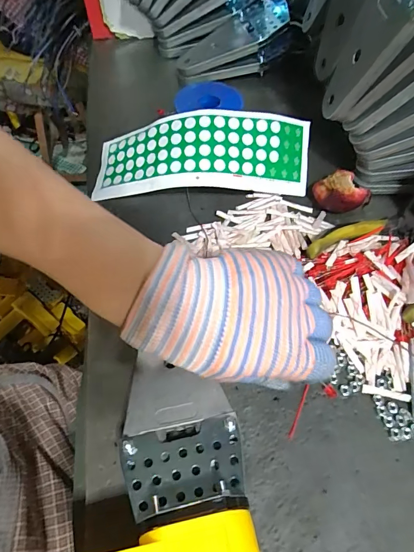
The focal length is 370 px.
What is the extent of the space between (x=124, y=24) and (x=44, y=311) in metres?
0.656

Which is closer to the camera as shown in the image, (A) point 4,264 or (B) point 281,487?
(B) point 281,487

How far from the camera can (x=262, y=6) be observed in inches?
18.78

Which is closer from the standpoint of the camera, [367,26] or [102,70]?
[367,26]

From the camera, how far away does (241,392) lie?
25.7 centimetres

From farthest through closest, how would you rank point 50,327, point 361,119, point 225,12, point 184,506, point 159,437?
point 50,327 → point 225,12 → point 361,119 → point 159,437 → point 184,506

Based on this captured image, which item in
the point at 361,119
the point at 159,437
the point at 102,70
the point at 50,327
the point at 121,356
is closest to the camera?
the point at 159,437

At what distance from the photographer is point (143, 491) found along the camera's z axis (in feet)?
0.659

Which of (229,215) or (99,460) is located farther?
(229,215)

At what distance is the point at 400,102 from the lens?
292mm

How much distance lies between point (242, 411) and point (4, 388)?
267 millimetres

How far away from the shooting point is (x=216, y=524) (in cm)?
17.5

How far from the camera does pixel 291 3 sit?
0.435 m

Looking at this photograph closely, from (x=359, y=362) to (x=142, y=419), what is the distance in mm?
155

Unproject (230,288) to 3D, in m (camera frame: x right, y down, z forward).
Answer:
(0.013, 0.007, 0.203)

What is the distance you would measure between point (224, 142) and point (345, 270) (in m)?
0.153

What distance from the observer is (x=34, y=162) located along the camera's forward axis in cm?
22.1

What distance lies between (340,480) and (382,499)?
2.6 centimetres

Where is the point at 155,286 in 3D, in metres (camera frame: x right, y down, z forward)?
(-0.027, 0.005, 0.192)

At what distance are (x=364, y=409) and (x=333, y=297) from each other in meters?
0.082

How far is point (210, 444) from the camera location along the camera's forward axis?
0.215 m

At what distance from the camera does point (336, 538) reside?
21.3 centimetres

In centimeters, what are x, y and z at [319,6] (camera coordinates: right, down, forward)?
(11.4, -27.1, 37.3)
